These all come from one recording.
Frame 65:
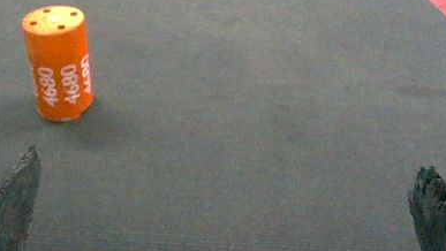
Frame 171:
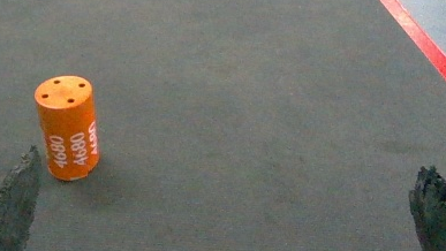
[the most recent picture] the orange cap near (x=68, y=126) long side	8.9 cm.
